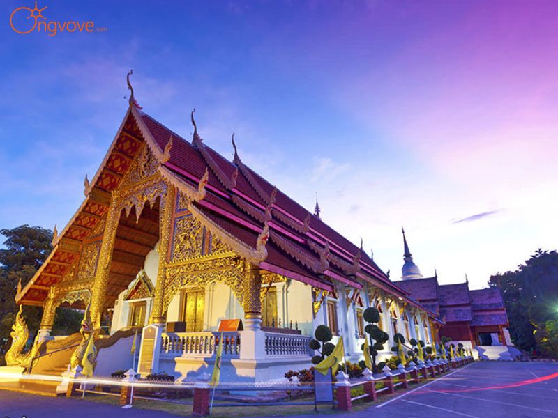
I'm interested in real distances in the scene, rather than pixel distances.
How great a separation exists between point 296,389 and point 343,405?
58.1 inches

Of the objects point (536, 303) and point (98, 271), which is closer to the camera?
point (98, 271)

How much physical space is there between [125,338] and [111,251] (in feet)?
10.7

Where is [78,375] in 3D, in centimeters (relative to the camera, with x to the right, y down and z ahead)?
(-439, 366, 738)

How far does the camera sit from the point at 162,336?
27.6 feet

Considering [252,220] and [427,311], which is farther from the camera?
[427,311]

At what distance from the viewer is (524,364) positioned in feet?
75.8

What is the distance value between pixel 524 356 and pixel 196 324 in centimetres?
3222

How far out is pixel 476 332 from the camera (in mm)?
34156

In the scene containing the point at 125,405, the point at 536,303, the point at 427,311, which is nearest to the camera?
the point at 125,405

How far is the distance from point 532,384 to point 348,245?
37.9ft

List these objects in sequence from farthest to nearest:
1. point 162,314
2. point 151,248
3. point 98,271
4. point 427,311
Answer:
point 427,311 → point 151,248 → point 98,271 → point 162,314

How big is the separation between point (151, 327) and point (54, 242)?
236 inches

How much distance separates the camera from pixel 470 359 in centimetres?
2628

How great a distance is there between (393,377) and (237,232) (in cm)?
524

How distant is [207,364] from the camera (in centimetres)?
725

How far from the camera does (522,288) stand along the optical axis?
4369cm

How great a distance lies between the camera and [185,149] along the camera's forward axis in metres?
12.0

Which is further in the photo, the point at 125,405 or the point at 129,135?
the point at 129,135

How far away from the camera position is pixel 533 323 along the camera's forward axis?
1228 inches

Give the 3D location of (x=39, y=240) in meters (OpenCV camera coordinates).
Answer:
(-12.86, 1.67, 18.08)

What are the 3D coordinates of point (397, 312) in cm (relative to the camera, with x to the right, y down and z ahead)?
(639, 560, 1822)

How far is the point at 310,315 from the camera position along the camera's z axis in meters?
10.3
